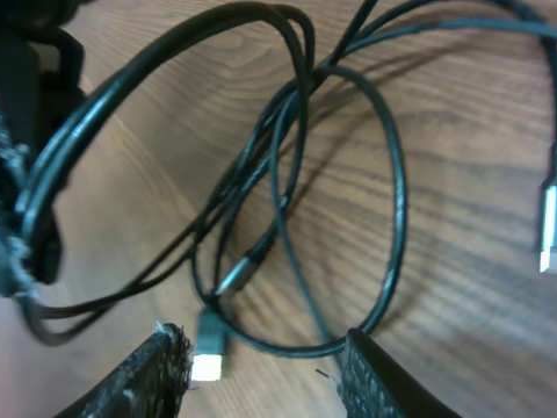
the spot at pixel (x=268, y=238) depth:
0.208 meters.
depth to the spot at pixel (x=226, y=50):
0.300 meters.
distance camera to the spot at pixel (x=94, y=22):
0.596 meters.
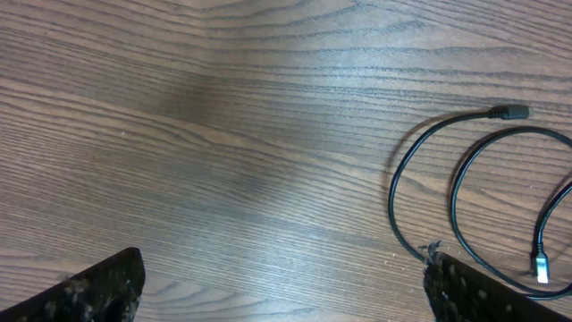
the spot at pixel (x=559, y=206) depth:
0.273 meters.
depth to the spot at pixel (x=503, y=186):
0.267 meters.
distance camera to the spot at pixel (x=290, y=170):
0.260 meters.
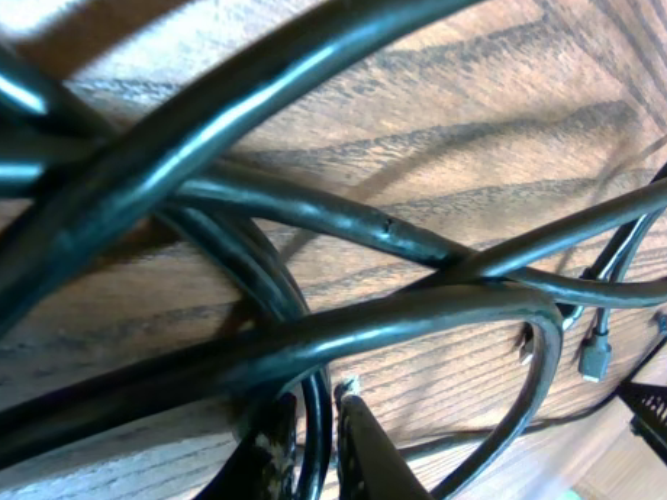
the spot at pixel (x=116, y=474) depth:
0.080 meters.
depth to the spot at pixel (x=463, y=45):
0.073 meters.
distance camera to the spot at pixel (x=605, y=115):
0.116 meters.
